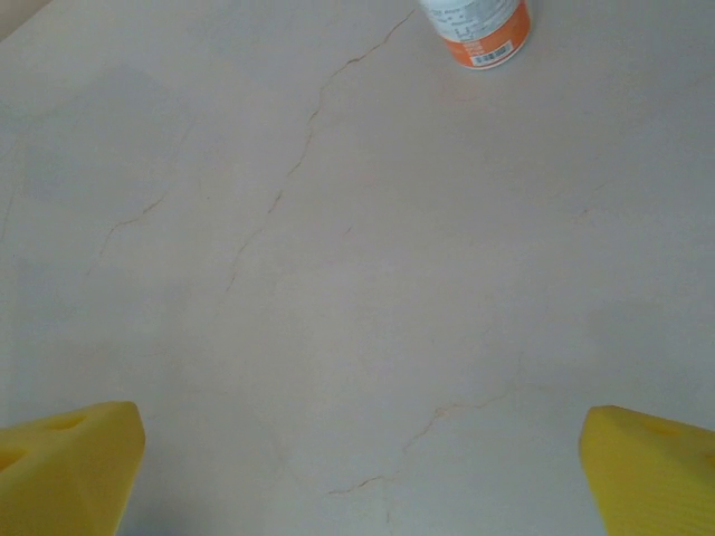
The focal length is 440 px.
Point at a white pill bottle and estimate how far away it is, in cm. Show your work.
Location: (483, 32)
Endpoints: (439, 34), (527, 34)
Size in the image = 527 - 439 = 88 px
Physical size: about 4.3 cm
Distance from the camera = focal length * physical size / size in the image = 440 * 4.3 / 88 = 21.5 cm
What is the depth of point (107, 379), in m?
0.362
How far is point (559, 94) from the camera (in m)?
0.207
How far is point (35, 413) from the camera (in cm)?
41.3
